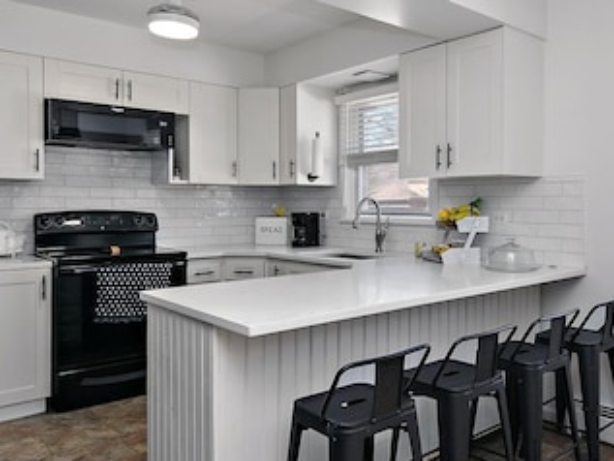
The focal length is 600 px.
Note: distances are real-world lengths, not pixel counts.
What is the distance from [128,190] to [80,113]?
2.50 ft

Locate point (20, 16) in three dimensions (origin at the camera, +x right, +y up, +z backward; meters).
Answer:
(-1.70, 1.31, -4.06)

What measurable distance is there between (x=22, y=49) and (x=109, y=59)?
1.65 feet

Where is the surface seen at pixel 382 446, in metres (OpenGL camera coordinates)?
(0.33, -0.92, -2.55)

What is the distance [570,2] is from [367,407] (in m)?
2.45

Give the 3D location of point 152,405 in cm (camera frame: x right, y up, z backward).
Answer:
(-58, -68, -249)

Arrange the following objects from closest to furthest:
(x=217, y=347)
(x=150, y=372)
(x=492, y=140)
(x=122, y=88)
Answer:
(x=217, y=347)
(x=150, y=372)
(x=492, y=140)
(x=122, y=88)

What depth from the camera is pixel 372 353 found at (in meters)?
2.51

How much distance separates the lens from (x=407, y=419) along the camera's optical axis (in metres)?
1.87

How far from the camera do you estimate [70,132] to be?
4.16 metres

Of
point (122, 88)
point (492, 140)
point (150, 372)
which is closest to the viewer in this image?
point (150, 372)

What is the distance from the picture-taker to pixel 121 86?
14.4 feet

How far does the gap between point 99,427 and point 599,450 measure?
2.68 meters

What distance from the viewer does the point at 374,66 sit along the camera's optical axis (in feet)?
13.3

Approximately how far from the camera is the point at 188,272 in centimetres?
445

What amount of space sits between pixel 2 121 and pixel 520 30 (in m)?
3.08

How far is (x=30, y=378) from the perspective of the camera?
3.89 m

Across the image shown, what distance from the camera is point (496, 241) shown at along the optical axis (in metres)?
3.44

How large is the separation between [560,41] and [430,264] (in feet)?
4.65

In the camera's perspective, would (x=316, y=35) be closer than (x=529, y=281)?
No

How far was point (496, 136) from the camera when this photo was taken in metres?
3.01

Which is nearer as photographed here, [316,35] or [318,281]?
[318,281]

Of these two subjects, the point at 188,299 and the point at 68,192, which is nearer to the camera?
the point at 188,299
